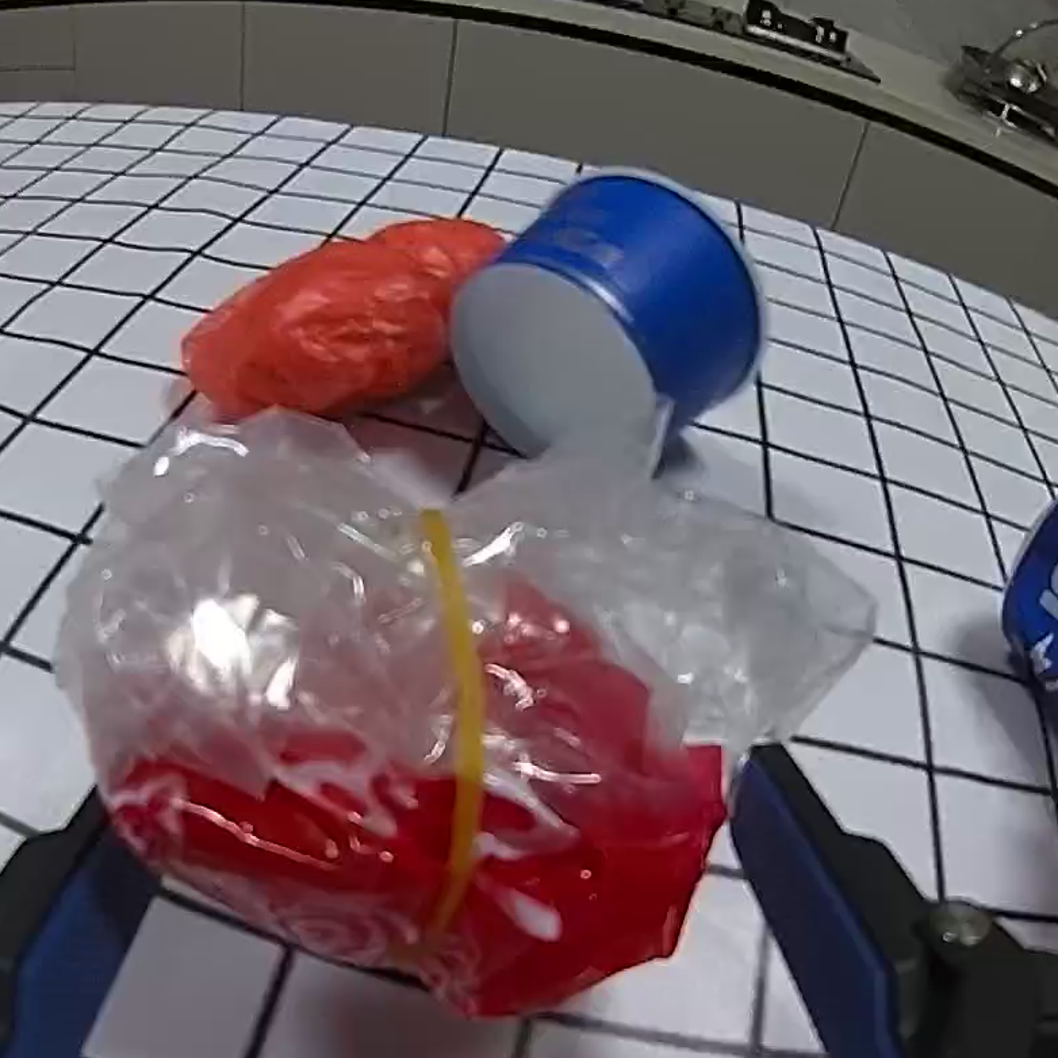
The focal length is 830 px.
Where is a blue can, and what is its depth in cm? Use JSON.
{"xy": [625, 299], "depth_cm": 19.2}
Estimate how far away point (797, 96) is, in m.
1.237
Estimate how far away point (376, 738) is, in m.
0.085
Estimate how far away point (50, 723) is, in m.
0.167
